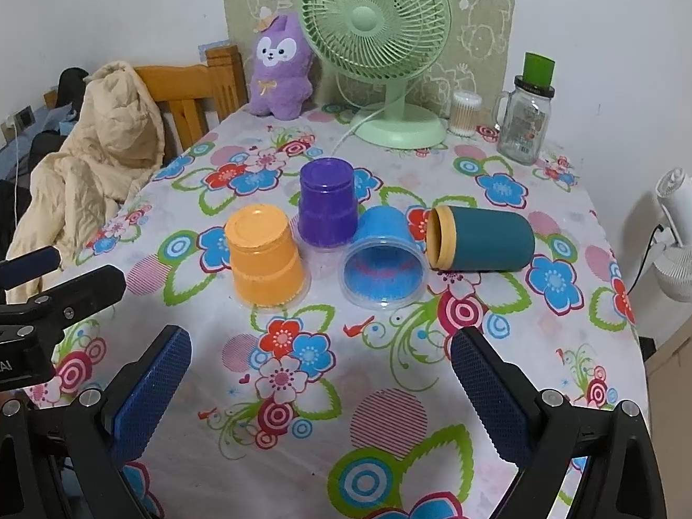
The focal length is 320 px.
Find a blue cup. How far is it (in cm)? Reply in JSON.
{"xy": [384, 268], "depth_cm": 29.9}
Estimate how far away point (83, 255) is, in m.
0.355
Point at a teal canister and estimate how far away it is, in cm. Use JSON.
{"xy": [466, 240], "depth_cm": 27.6}
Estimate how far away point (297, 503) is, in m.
0.166
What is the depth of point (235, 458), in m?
0.191
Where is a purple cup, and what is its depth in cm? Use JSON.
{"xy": [326, 181], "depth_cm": 30.0}
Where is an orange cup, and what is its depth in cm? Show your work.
Pixel: (268, 275)
Edges: (251, 205), (276, 305)
Apparent size = √((276 − 251)² + (305 − 205)²) = 103 px
True size ≈ 9.1 cm
Depth = focal length × true size ÷ apparent size = 320 × 9.1 ÷ 103 = 28.3 cm
